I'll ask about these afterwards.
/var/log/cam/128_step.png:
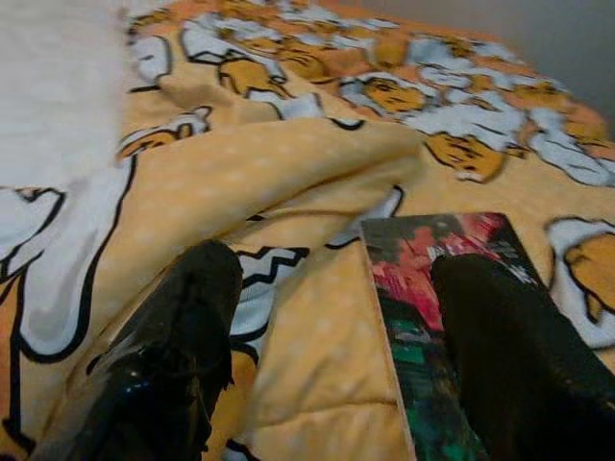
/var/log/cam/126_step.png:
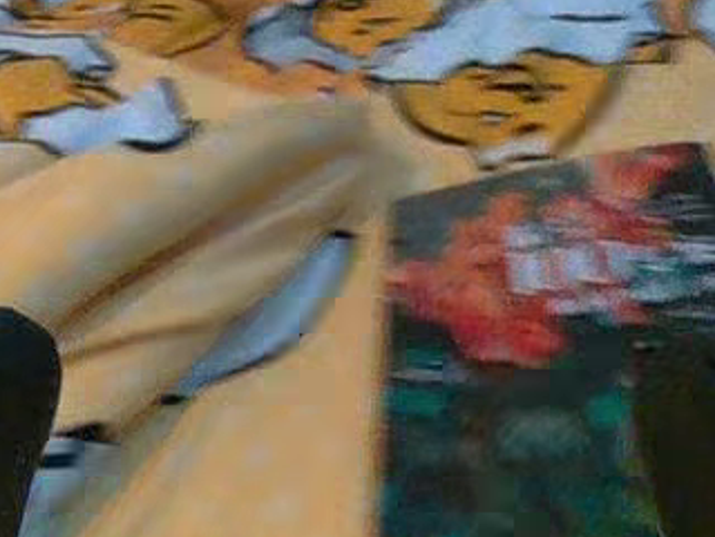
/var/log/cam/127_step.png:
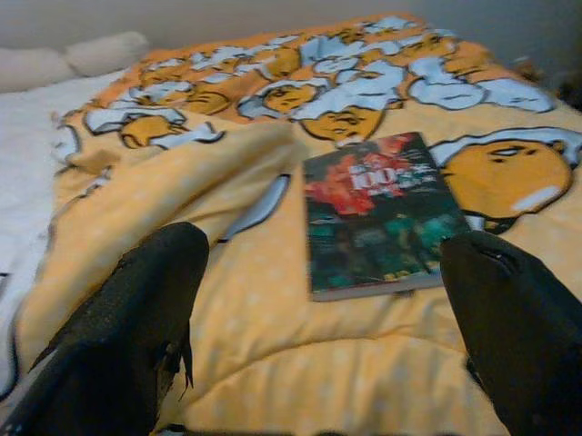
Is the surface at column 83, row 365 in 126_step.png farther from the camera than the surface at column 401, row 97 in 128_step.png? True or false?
False.
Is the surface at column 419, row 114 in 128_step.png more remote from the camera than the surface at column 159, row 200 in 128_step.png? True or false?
True.
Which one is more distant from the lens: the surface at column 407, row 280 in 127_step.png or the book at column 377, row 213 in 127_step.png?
The book at column 377, row 213 in 127_step.png.
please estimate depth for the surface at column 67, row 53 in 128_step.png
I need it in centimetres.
Approximately 62.0 cm.
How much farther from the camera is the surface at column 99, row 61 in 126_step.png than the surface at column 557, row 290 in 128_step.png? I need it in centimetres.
27.3 cm.
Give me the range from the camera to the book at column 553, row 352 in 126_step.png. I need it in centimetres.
Approximately 34.6 cm.
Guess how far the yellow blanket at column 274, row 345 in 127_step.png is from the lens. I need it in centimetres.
Approximately 29.6 cm.
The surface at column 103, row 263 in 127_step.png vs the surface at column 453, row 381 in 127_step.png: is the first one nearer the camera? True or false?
False.
